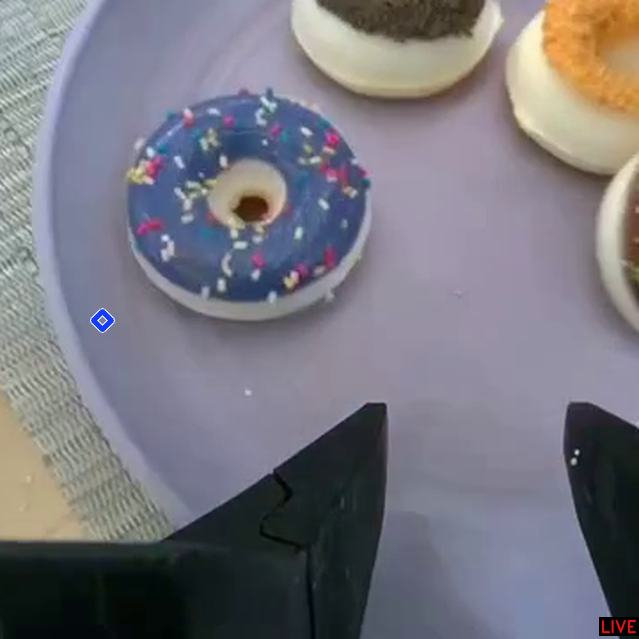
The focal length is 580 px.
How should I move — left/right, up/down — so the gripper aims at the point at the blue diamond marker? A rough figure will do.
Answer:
left 0.06 m / up 0.02 m
